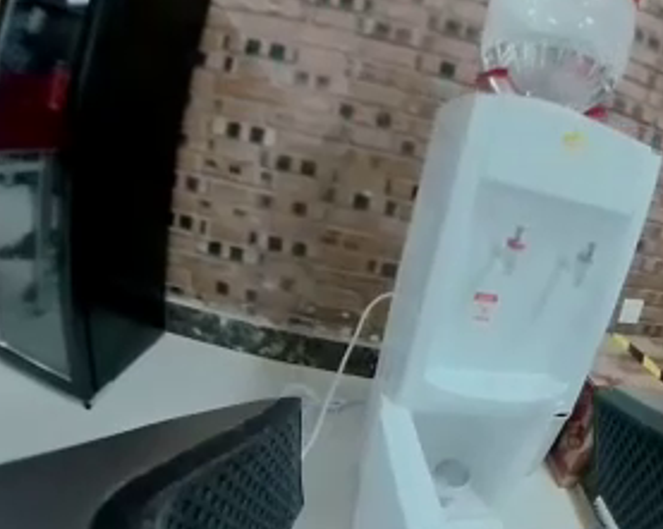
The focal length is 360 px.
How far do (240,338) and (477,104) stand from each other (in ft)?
3.497

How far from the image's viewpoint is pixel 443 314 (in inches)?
18.24

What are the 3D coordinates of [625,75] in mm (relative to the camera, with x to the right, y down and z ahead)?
(854, -576, 748)

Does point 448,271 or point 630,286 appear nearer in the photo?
point 448,271

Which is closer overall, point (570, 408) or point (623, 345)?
point (570, 408)

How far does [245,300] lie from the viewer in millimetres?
1200

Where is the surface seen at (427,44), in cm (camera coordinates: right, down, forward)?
(23.0, -60.4, 85.7)

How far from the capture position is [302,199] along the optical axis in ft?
3.486

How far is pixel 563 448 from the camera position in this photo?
787 mm

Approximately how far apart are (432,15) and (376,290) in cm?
82.2

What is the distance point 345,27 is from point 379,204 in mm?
508

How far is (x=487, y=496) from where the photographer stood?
0.596 metres

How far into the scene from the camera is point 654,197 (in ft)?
2.782

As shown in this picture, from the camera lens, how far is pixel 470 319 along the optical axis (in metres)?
0.483

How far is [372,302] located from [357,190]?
0.343 metres

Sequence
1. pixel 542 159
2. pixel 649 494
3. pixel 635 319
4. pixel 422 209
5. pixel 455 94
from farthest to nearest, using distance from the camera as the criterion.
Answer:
1. pixel 635 319
2. pixel 455 94
3. pixel 422 209
4. pixel 542 159
5. pixel 649 494

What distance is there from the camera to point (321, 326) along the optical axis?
1.183m

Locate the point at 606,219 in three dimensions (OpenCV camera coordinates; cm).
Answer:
(36.1, -5.5, 38.4)

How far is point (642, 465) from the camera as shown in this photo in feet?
0.182

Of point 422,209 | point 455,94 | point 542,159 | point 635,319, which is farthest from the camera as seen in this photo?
point 635,319

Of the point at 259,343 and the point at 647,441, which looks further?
the point at 259,343

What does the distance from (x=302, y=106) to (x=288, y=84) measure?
74 mm

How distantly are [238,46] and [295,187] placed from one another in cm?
43.8
